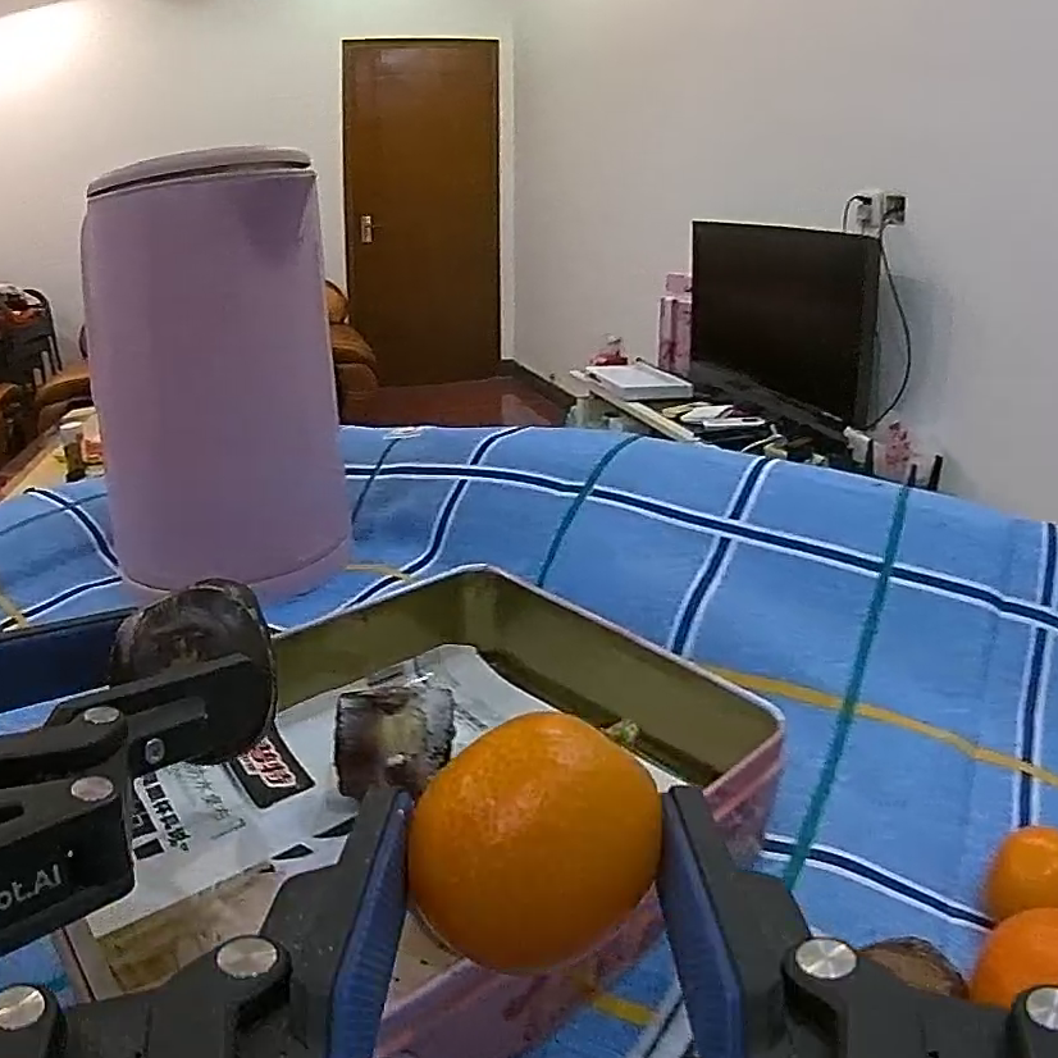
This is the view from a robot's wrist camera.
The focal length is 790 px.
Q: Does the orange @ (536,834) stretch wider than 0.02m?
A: yes
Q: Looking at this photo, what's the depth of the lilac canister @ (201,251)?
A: Somewhere near 0.307m.
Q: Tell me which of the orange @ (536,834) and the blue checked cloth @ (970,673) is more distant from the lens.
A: The blue checked cloth is more distant.
